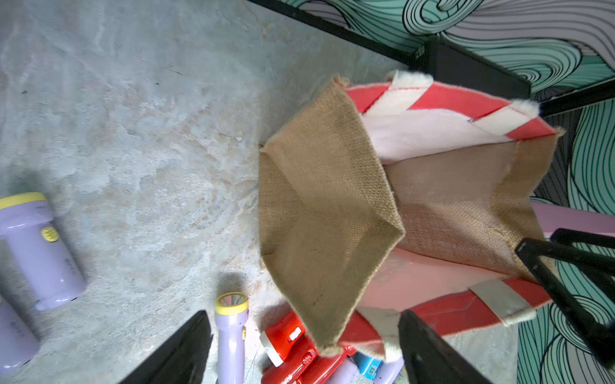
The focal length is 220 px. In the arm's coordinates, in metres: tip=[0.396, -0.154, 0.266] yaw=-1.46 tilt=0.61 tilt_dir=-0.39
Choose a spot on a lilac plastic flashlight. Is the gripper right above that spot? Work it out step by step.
Lilac plastic flashlight: at (231, 303)
Going straight down, the gripper lands at: (251, 240)
Gap right in the picture ≈ -0.028 m
Gap up in the picture ≈ -0.074 m
Picture right, in the arm's axes = (cos(yaw), sin(yaw)) = (cos(-1.46), sin(-1.46)) = (0.111, -0.994)
Picture up, in the arm's axes = (-sin(yaw), cos(yaw)) = (0.994, 0.111)
Move = gap right × picture right + gap up × picture up = -0.028 × (0.111, -0.994) + (-0.074) × (0.994, 0.111) = (-0.077, 0.020) m
Goal = tip + move = (0.396, -0.154) + (-0.077, 0.020) = (0.319, -0.134) m
Length of the move = √((-0.077)² + 0.020²) = 0.080 m
Lined up (within 0.02 m)? 0.080 ≥ 0.02, so no
